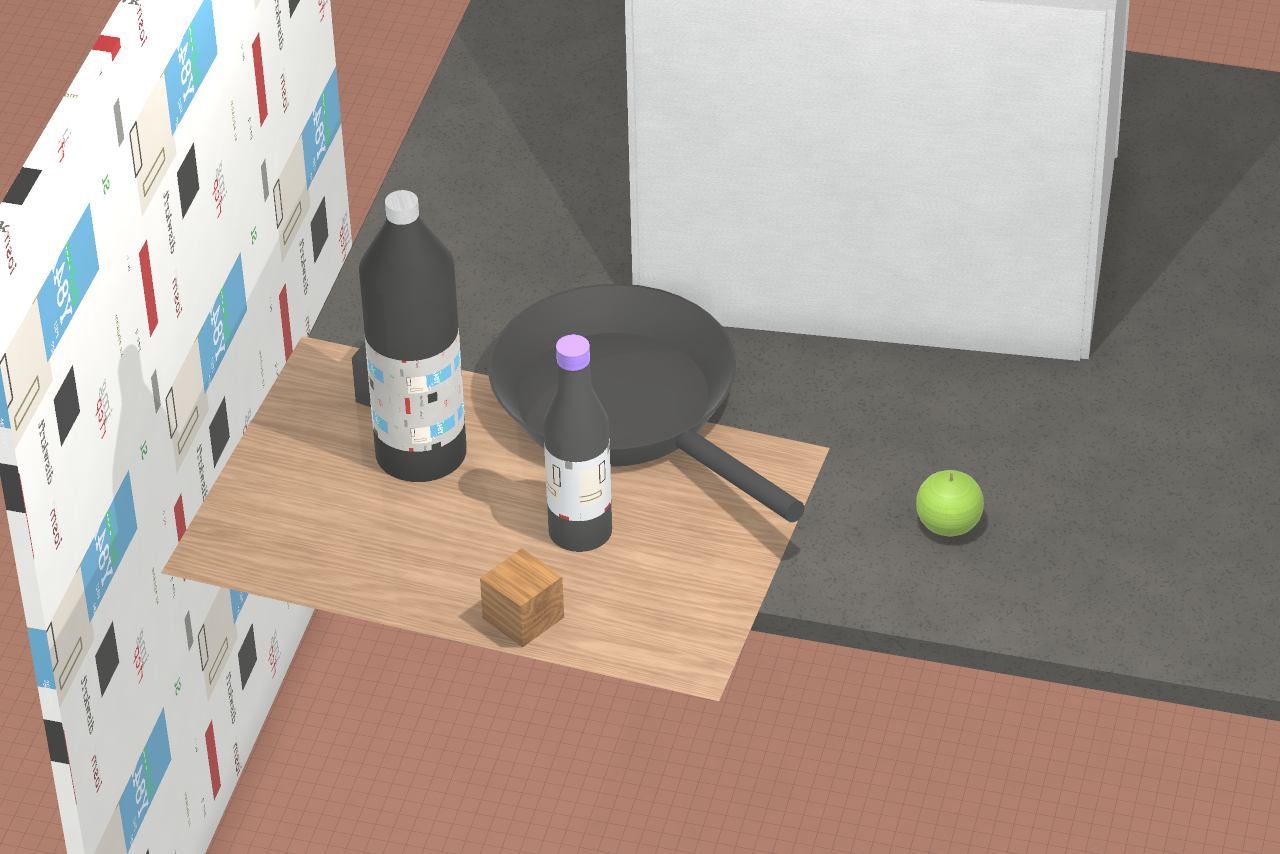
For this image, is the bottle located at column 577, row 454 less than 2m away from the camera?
No.
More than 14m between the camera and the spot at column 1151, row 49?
No.
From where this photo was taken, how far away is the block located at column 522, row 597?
Roughly 3.59m from the viewpoint.
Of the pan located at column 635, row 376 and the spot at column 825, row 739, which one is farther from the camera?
The spot at column 825, row 739, it's more distant.
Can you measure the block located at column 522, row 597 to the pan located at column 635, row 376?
Close to 0.37m.
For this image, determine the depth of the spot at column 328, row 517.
Roughly 3.75m.
